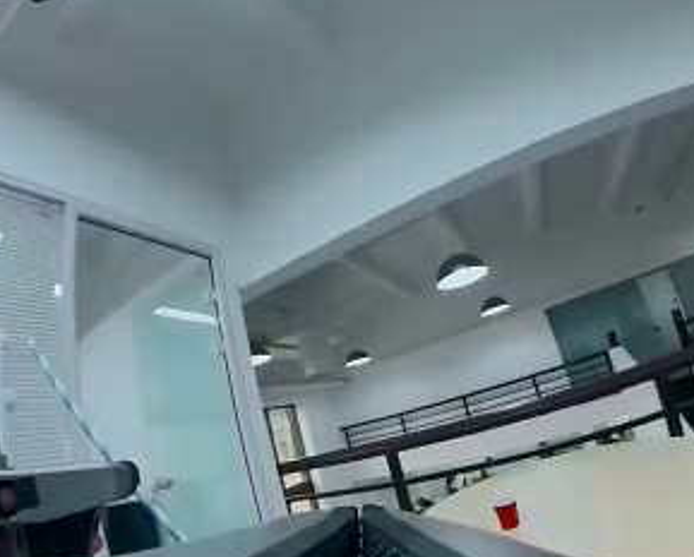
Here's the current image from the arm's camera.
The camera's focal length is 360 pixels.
Query: How far off is the surface at (282,222) from whoever took this picture?
(a) 1.5 m
(b) 2.3 m
(c) 0.6 m
(d) 1.0 m
Result: (b)
Query: How far off is the surface at (416,73) from whoever took this picture?
(a) 2.1 m
(b) 3.2 m
Result: (a)
Query: How far off is the surface at (416,87) from whoever took this picture?
(a) 0.9 m
(b) 0.6 m
(c) 2.1 m
(d) 1.3 m
Result: (c)
